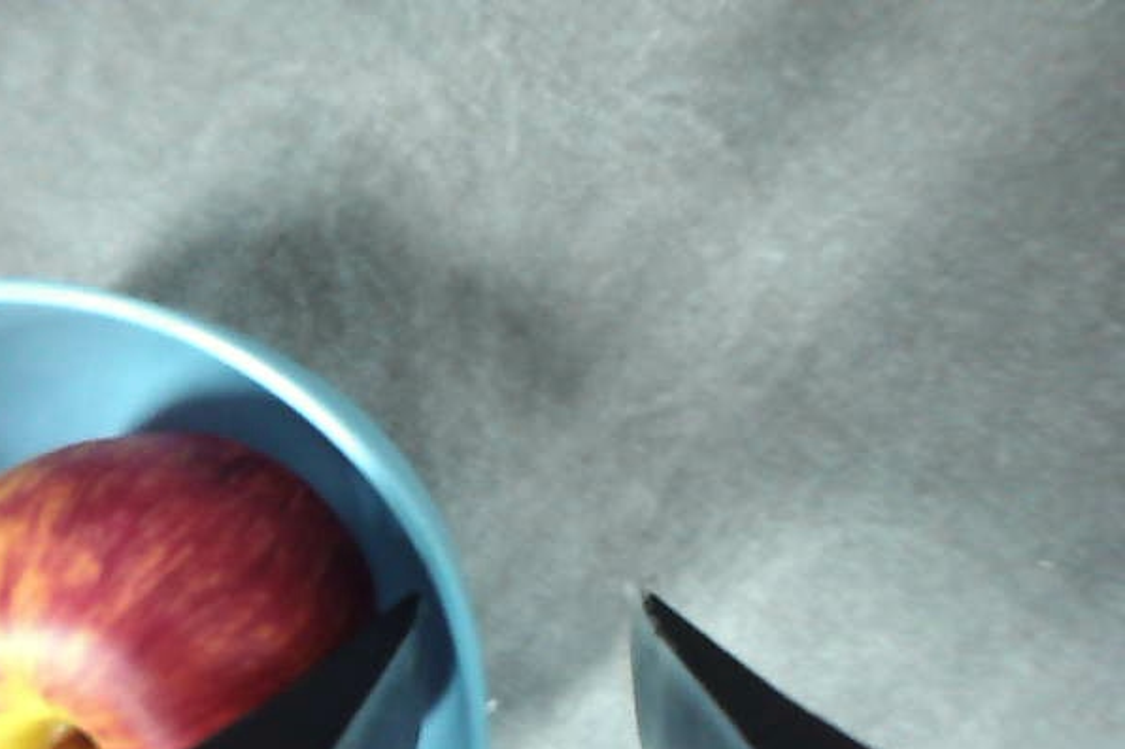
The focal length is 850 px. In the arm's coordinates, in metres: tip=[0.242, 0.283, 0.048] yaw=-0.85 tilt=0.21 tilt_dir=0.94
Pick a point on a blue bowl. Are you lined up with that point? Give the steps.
Blue bowl: at (36, 368)
Spot straight below the gripper: (542, 549)
Error right in the picture ≈ -0.084 m
Error up in the picture ≈ 0.036 m
Picture right, in the arm's axes = (cos(yaw), sin(yaw)) = (cos(-0.85), sin(-0.85)) = (0.660, -0.751)
Picture up, in the arm's axes = (-sin(yaw), cos(yaw)) = (0.751, 0.660)
Move = error right × picture right + error up × picture up = -0.084 × (0.660, -0.751) + 0.036 × (0.751, 0.660) = (-0.028, 0.087) m
New position = tip + move = (0.242, 0.283) + (-0.028, 0.087) = (0.214, 0.370) m
Distance to move = √((-0.028)² + 0.087²) = 0.091 m
Lined up (within 0.02 m)? 0.091 ≥ 0.02, so no
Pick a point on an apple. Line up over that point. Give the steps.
Apple: at (133, 585)
Spot straight below the gripper: (542, 549)
Error right in the picture ≈ -0.049 m
Error up in the picture ≈ 0.012 m (measured parallel to the ground, though from here the point appears below the landing spot)
Picture right, in the arm's axes = (cos(yaw), sin(yaw)) = (cos(-0.85), sin(-0.85)) = (0.660, -0.751)
Picture up, in the arm's axes = (-sin(yaw), cos(yaw)) = (0.751, 0.660)
Move = error right × picture right + error up × picture up = -0.049 × (0.660, -0.751) + 0.012 × (0.751, 0.660) = (-0.023, 0.045) m
New position = tip + move = (0.242, 0.283) + (-0.023, 0.045) = (0.219, 0.328) m
Distance to move = √((-0.023)² + 0.045²) = 0.051 m
Lined up before the move (within 0.02 m)? 0.051 ≥ 0.02, so no
